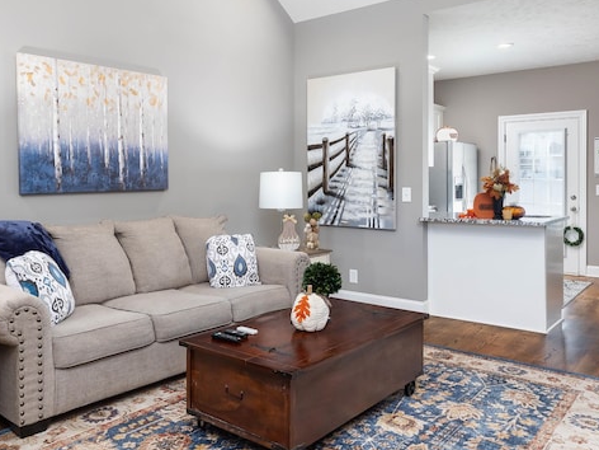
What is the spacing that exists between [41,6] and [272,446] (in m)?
2.98

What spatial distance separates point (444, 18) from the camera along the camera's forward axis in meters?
4.87

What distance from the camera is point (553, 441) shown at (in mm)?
2613

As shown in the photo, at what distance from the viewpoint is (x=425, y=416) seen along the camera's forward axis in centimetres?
285

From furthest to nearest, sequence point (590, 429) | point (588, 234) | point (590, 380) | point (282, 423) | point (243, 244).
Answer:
point (588, 234), point (243, 244), point (590, 380), point (590, 429), point (282, 423)

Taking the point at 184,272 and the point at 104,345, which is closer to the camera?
the point at 104,345

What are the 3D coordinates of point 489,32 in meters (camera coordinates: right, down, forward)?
(1.80, -1.83, 5.35)

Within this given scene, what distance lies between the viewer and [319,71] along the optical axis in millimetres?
5396

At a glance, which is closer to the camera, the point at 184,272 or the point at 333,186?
the point at 184,272

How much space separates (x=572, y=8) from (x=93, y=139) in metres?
3.97

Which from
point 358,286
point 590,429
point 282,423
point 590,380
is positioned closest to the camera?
point 282,423

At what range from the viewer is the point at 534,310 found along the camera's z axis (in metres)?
4.47

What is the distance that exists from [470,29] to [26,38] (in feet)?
12.7

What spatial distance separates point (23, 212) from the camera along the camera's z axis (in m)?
3.41

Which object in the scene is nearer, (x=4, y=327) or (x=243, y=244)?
(x=4, y=327)

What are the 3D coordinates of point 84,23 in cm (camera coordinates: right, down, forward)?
(-146, -137, 367)

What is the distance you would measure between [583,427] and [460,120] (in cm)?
565

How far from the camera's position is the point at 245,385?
94.2 inches

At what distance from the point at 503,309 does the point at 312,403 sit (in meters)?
2.78

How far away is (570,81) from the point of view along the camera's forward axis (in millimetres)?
6947

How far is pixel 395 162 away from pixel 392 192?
269 millimetres

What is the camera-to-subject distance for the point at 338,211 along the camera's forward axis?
531cm

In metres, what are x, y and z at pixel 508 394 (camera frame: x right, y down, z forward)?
(1.16, 0.94, 3.17)
